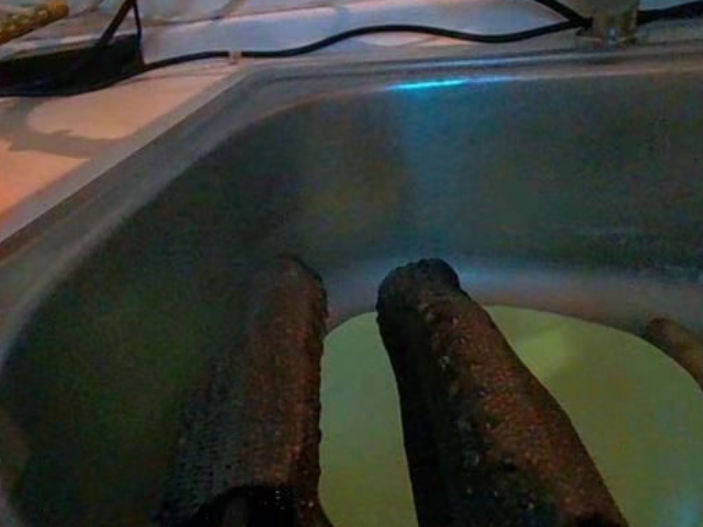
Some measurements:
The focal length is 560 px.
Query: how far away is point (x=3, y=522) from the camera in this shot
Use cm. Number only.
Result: 12.4
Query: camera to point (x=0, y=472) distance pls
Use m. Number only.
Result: 0.140
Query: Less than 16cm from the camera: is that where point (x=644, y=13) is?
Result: no
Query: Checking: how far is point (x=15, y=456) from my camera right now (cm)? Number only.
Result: 15.4
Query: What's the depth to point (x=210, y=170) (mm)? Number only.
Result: 306
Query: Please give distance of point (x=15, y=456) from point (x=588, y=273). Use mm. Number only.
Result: 383
